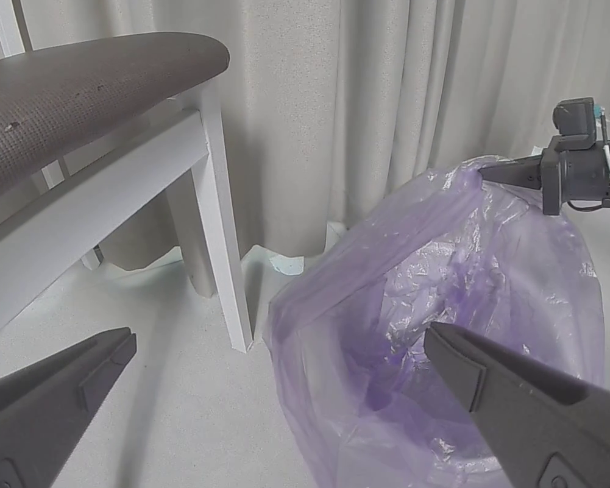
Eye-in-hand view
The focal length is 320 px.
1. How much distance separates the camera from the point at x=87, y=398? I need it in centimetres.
7.1 cm
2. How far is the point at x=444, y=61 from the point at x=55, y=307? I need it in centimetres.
83.6 cm
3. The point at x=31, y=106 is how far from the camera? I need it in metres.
0.096 m
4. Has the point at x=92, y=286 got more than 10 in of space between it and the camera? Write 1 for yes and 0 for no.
1
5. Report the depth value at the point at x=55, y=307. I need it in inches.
20.0 in
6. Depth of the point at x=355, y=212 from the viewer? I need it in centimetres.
62.9 cm
